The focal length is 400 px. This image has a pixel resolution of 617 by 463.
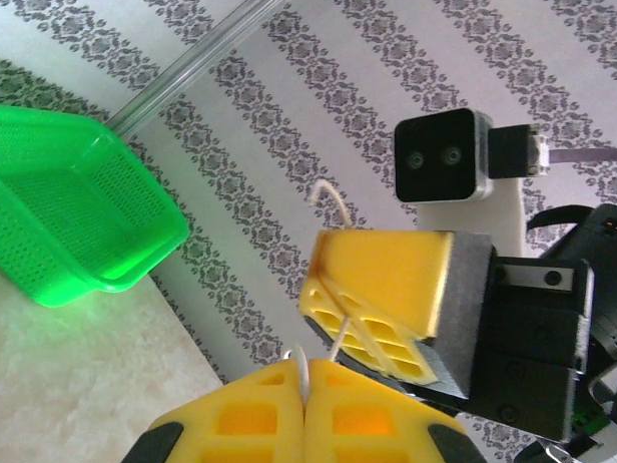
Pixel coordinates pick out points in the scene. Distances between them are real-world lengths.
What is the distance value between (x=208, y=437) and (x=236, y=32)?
2.672ft

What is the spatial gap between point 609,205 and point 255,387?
21.9 centimetres

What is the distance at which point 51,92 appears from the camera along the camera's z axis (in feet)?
2.084

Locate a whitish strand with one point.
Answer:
(304, 367)

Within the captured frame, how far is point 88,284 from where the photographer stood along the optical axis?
41.2 centimetres

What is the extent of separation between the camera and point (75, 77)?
64.1cm

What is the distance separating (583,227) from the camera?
214mm

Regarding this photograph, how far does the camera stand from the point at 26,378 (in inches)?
15.05

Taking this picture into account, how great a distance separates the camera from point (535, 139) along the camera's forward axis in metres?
0.172

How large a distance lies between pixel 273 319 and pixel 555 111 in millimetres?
619

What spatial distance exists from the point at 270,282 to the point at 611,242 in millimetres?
607

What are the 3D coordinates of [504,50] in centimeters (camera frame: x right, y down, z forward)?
(34.2, -31.6, 69.3)

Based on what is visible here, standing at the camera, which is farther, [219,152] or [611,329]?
[219,152]

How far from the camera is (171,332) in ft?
2.138

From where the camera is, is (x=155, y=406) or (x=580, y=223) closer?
(x=580, y=223)

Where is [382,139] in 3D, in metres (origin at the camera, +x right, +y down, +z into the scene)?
(0.135, -0.168, 0.727)

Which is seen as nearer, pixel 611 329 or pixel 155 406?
pixel 611 329

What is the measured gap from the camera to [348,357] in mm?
150
